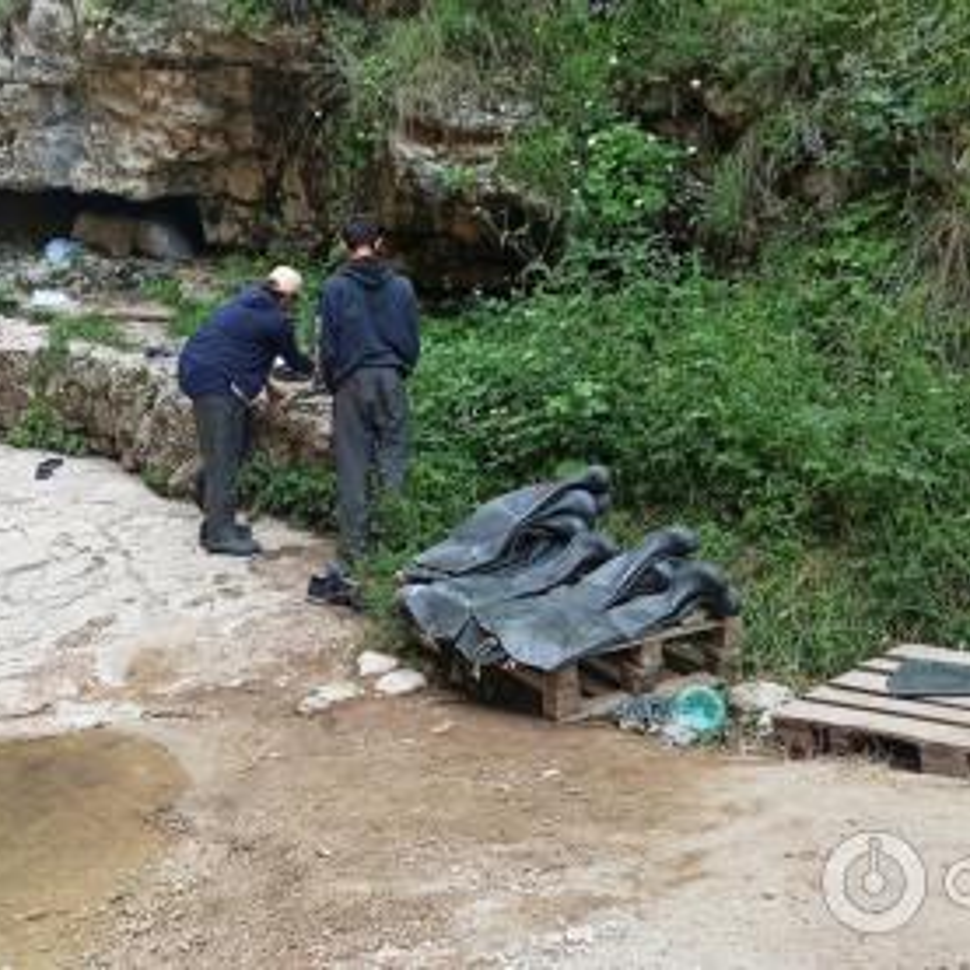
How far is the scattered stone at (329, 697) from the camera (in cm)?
662.9
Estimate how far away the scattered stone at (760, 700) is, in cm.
603.9
